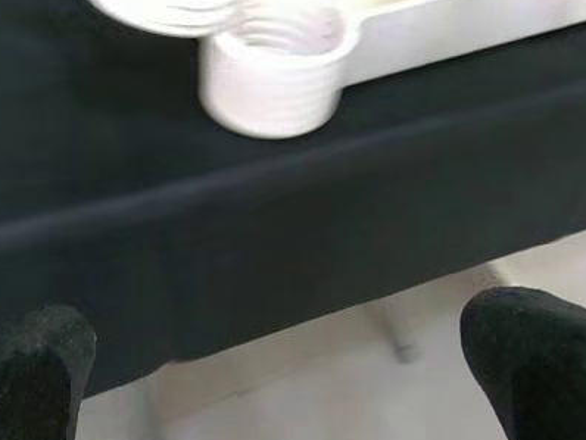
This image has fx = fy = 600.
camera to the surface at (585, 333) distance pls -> About 0.078 meters.
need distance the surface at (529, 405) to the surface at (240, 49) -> They're about 0.166 meters apart.
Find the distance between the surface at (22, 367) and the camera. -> Close to 0.070 meters.
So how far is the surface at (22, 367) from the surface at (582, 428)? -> It's about 0.068 meters.
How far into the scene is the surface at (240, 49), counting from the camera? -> It's roughly 0.215 meters from the lens.
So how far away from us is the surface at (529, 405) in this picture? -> Maybe 0.082 meters.
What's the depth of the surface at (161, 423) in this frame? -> The depth is 0.914 meters.
